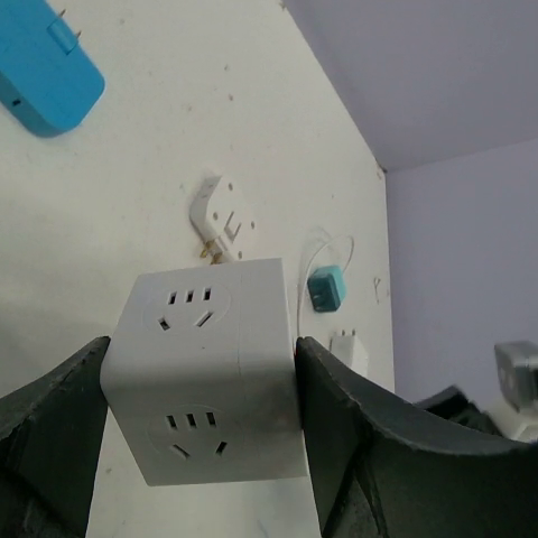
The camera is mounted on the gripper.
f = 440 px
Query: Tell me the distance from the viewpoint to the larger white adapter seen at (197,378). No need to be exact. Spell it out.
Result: five inches
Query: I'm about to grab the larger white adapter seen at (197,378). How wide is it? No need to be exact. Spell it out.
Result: two inches
